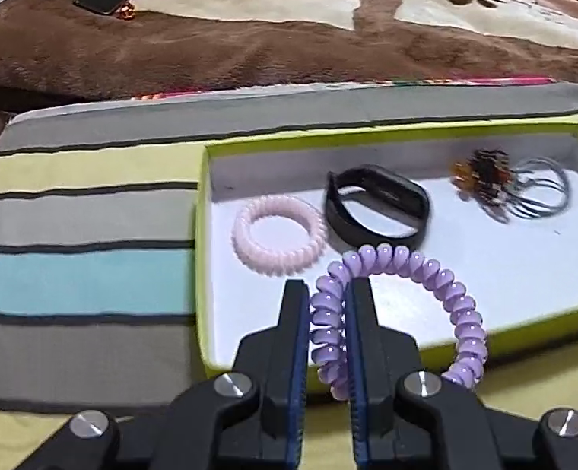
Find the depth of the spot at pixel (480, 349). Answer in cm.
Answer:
12.0 centimeters, roughly.
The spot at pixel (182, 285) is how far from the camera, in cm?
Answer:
24.5 centimeters, roughly.
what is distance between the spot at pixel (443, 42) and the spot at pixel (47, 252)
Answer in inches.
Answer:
About 23.2 inches apart.
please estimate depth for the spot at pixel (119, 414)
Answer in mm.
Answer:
Estimated at 191 millimeters.
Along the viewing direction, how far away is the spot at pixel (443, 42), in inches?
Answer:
That's 24.1 inches.
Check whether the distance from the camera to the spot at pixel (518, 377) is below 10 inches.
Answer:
yes
